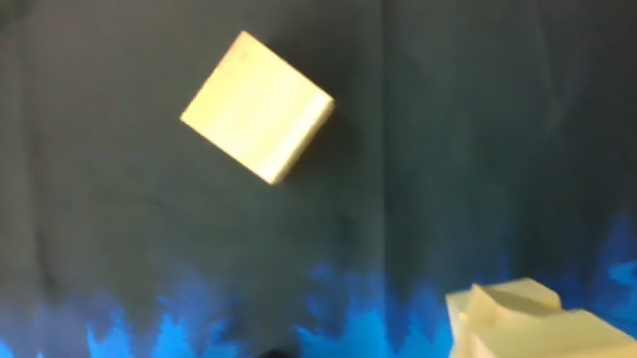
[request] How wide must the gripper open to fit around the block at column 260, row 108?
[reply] Somewhere near 6.4 centimetres.
